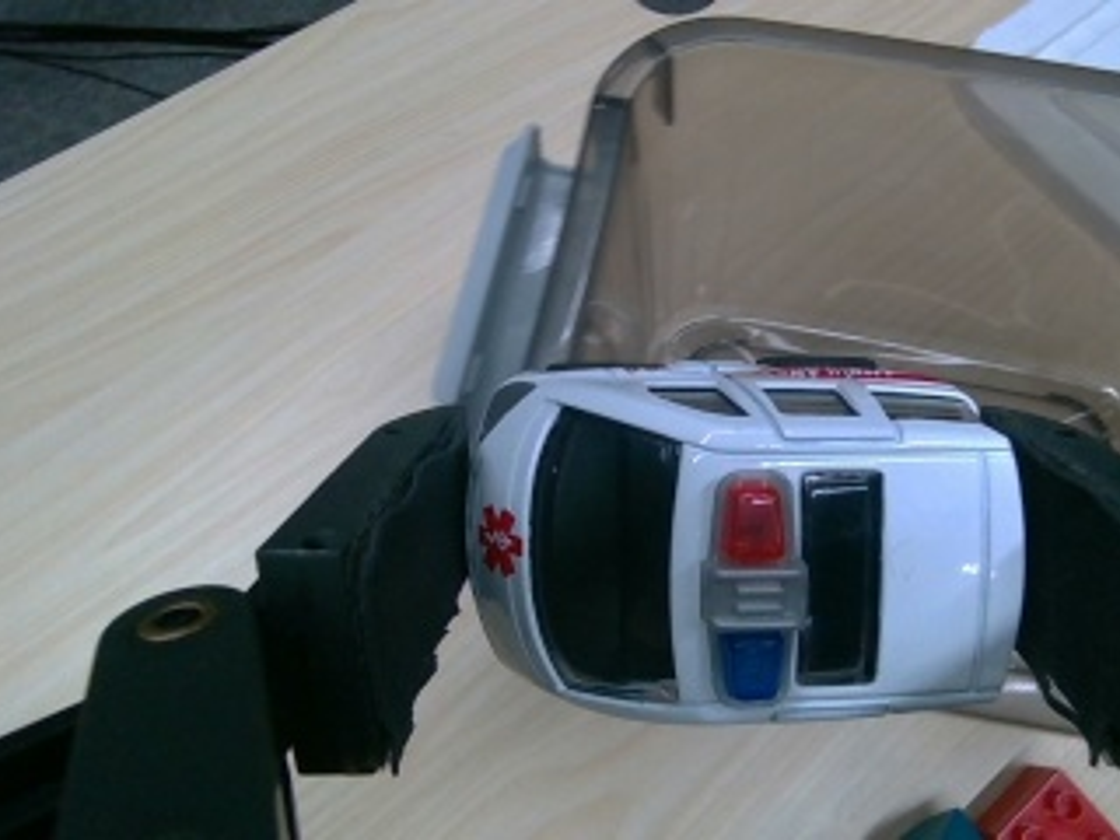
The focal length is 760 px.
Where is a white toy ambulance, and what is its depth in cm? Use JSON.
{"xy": [754, 537], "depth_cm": 7.6}
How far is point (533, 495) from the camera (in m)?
0.08
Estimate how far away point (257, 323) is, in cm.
30.8
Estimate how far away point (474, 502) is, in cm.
9.0
